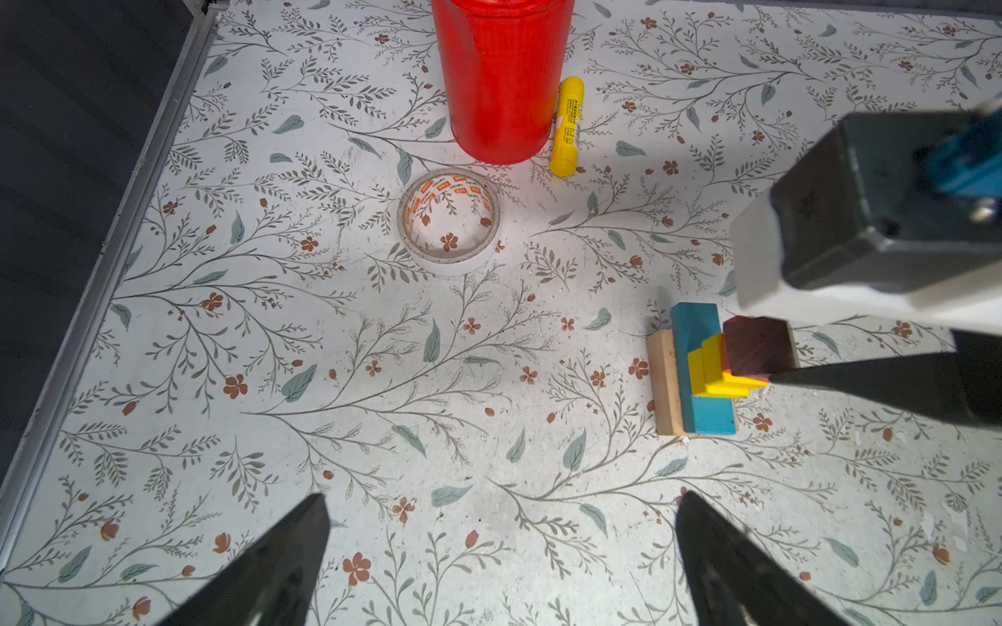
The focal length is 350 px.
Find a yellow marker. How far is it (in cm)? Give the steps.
Position in the image: (572, 87)
Edge pixels: (562, 177), (573, 77)
Size in the image = sqrt((573 - 562)**2 + (177 - 77)**2) = 101 px
True size ~ 10.1 cm
Distance from the camera = focal length * true size / size in the image = 350 * 10.1 / 101 = 35.0 cm
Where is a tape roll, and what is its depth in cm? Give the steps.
Position in the image: (450, 207)
Edge pixels: (449, 168), (449, 276)
Size in the image = 276 - 168 = 108 px
True size ~ 9.5 cm
Distance from the camera = focal length * true size / size in the image = 350 * 9.5 / 108 = 30.8 cm
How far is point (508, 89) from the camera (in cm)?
28.2
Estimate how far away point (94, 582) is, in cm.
24.4
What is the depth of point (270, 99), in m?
0.37
